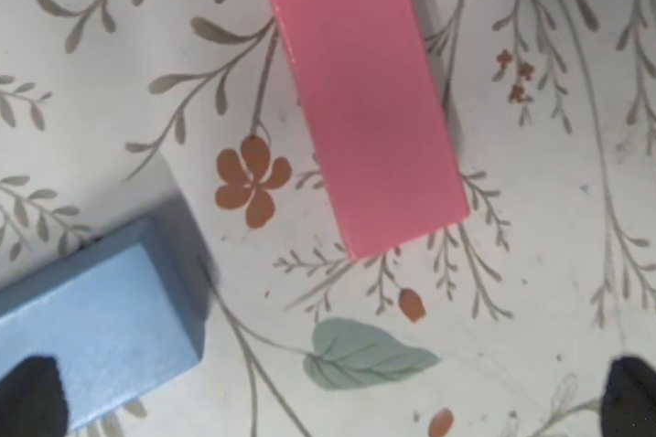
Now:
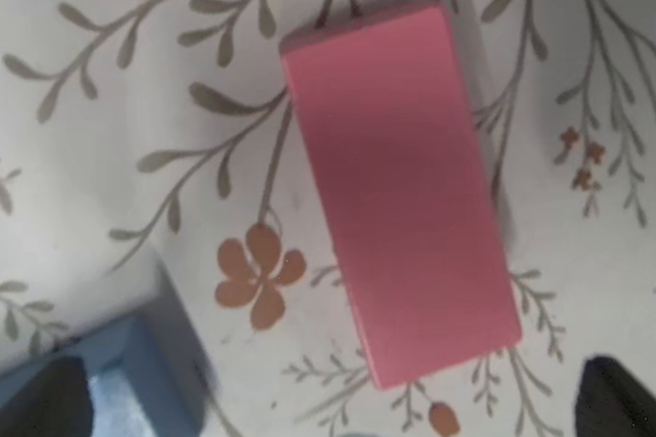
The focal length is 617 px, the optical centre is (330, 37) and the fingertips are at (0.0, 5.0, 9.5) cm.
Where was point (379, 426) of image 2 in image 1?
[356, 311]
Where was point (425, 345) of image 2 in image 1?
[391, 221]
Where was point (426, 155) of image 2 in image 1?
[388, 73]
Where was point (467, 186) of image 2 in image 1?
[423, 99]
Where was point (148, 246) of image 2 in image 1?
[158, 156]
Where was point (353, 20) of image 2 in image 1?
out of view
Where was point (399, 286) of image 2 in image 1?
[369, 184]
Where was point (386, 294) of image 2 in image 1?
[359, 191]
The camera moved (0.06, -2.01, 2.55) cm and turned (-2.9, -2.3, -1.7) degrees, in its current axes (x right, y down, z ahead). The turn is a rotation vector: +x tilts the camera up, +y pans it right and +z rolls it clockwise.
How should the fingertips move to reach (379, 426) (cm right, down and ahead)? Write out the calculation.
Same point in image 1: (356, 311)
Lens distortion: small
With the camera's turn undone = (356, 311) rotated by (2.9, 2.3, 1.7) degrees = (373, 276)
Parallax in y = 276 - 426 = -150 px
Pixels from centre = 276 - 37 = 239 px
Depth = (focal length * move down - pixels from centre * move ahead) / parallax = (617 * (-2.01) - 239 * 2.55) / (-150) = (-1240.17 - 609.45) / (-150) = -1849.62 / (-150) = 12.3 cm
Right of the camera ≈ 1.0 cm
Down from the camera ≈ 7.3 cm
Offset = (right, down, depth) - fingertips = (1.0, 7.3, 12.3) - (0.0, 5.0, 9.5) = (1.0, 2.3, 2.8) cm
Between the fingers? no
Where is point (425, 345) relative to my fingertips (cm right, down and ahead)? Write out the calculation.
Same point in image 1: (391, 221)
Lens distortion: small
With the camera's turn undone = (391, 221) rotated by (2.9, 2.3, 1.7) degrees = (410, 190)
Parallax in y = 190 - 345 = -155 px
Pixels from centre = 190 - 37 = 153 px
Depth = (focal length * move down - pixels from centre * move ahead) / parallax = (617 * (-2.01) - 153 * 2.55) / (-155) = (-1240.17 - 390.15) / (-155) = -1630.32 / (-155) = 10.5 cm
Right of the camera ≈ 1.6 cm
Down from the camera ≈ 4.9 cm
Offset = (right, down, depth) - fingertips = (1.6, 4.9, 10.5) - (0.0, 5.0, 9.5) = (1.6, -0.1, 1.0) cm
Between the fingers? maybe
